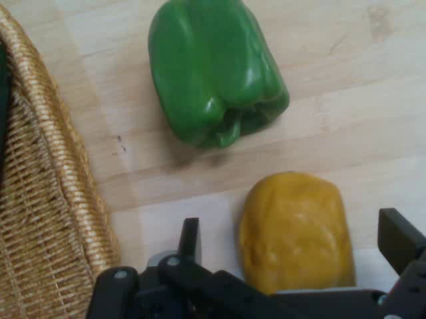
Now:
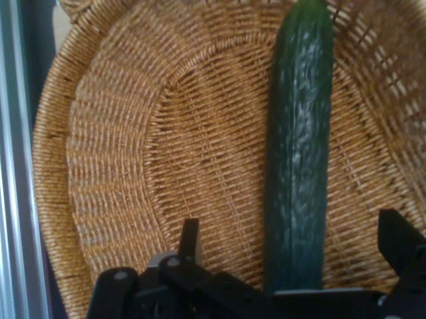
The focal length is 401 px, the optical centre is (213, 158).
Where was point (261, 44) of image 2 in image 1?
out of view
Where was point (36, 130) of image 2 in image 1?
out of view
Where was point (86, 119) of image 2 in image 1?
out of view
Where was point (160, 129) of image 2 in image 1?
out of view
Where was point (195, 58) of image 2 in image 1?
out of view
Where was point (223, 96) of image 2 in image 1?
out of view
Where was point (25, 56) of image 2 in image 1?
out of view
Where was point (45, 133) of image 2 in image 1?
out of view
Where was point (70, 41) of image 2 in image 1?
out of view
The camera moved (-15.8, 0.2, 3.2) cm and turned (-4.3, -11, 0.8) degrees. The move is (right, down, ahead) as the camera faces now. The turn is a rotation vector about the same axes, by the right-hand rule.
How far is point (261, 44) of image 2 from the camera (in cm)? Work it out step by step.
In image 1: out of view, so can't triangulate
Depth by eye ≈ 28.5 cm
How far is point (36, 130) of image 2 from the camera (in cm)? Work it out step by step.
In image 1: out of view, so can't triangulate
Depth by eye ≈ 27.2 cm
